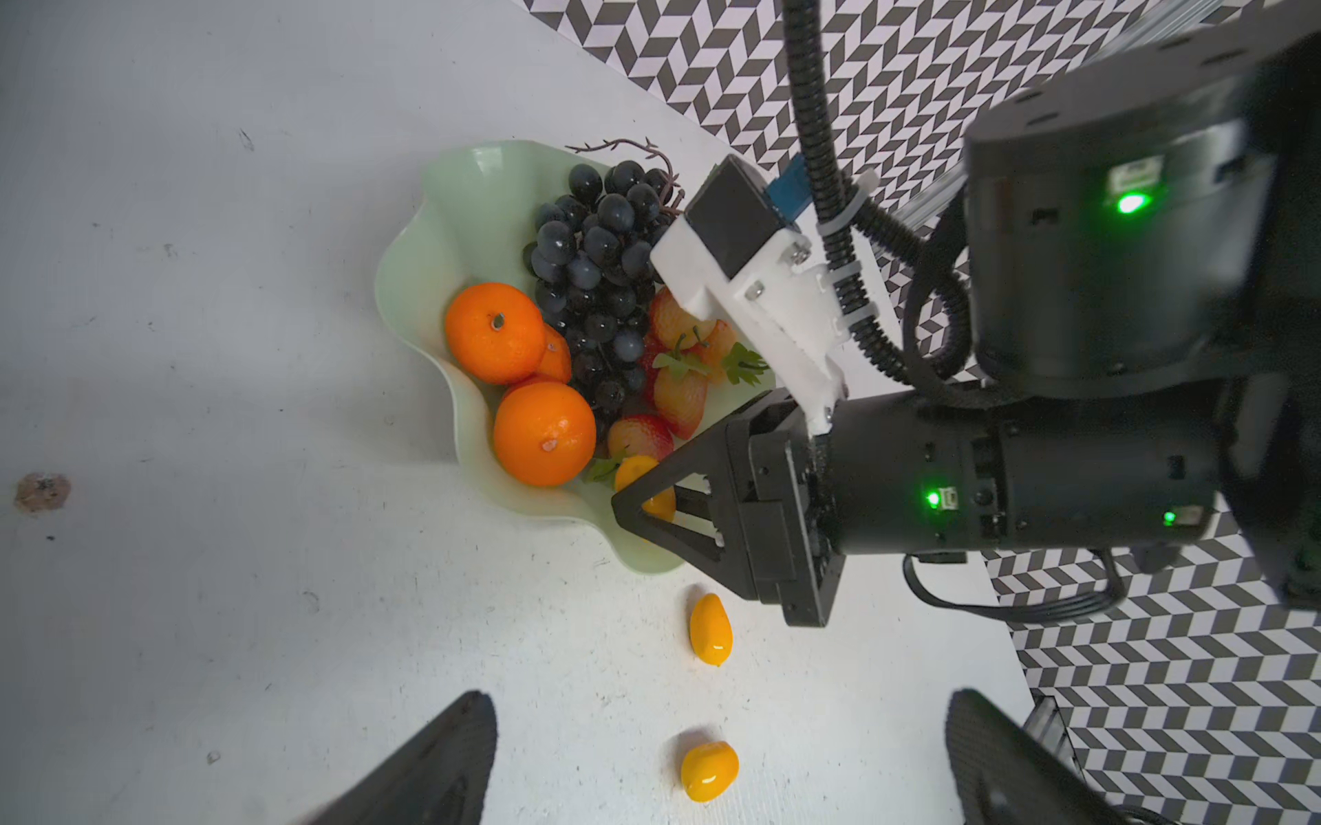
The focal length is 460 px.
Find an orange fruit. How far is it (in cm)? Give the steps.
Position in the image: (543, 416)
Edge pixels: (493, 433), (596, 433)
Size in pixels = 596 - 493 = 103 px
Actual size ≈ 4.3 cm
Distance = focal length · actual size / size in pixels = 460 · 4.3 / 103 = 19.2 cm
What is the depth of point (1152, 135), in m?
0.086
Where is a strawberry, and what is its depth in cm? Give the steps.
Position in the image: (667, 328)
Edge pixels: (649, 307), (698, 340)
Size in pixels = √((698 - 649)² + (340 - 307)²) = 59 px
Actual size ≈ 3.3 cm
Distance = focal length · actual size / size in pixels = 460 · 3.3 / 59 = 25.7 cm
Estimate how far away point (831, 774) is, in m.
0.327
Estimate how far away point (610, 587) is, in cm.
26.1
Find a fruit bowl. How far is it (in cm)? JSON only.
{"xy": [470, 230], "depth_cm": 22.4}
